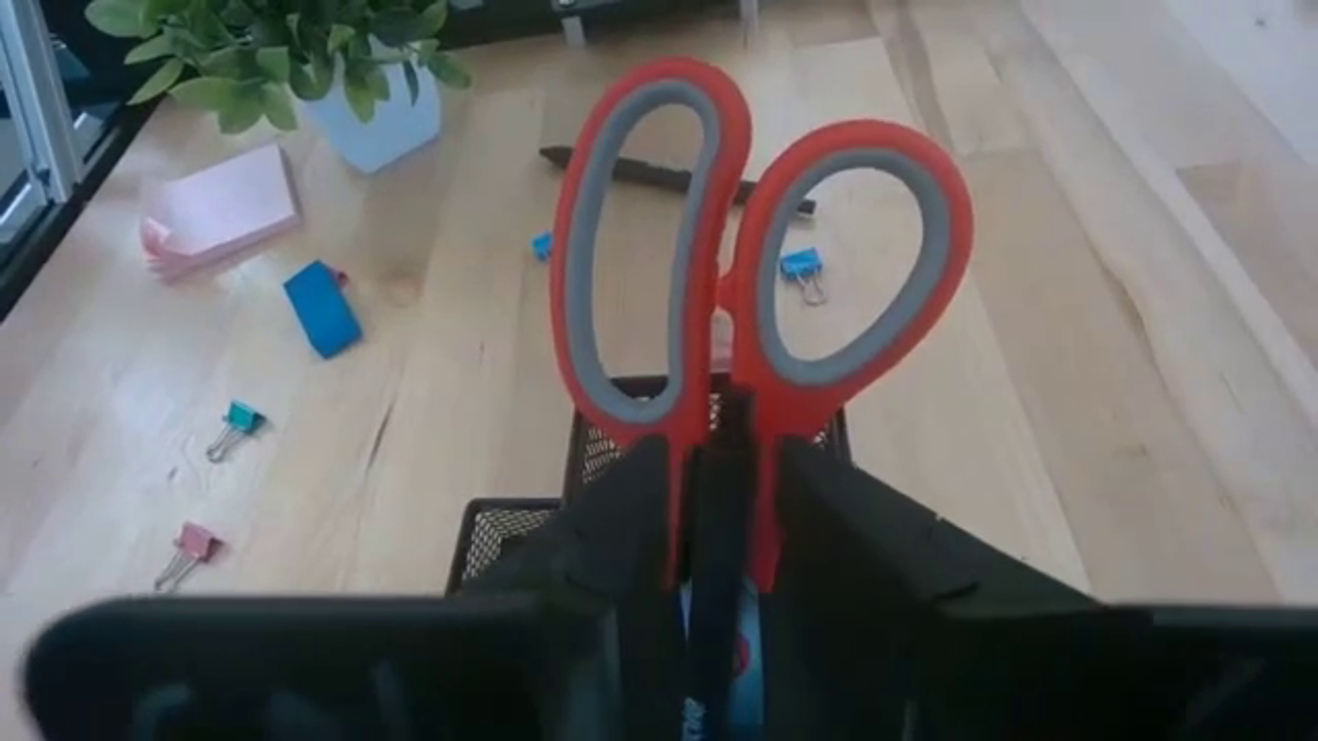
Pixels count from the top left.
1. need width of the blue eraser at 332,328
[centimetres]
Approx. 2.2 cm
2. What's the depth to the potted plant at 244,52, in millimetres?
Approx. 284 mm
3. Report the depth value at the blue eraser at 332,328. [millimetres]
Approx. 295 mm
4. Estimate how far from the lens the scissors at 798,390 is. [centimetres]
Approx. 11.4 cm
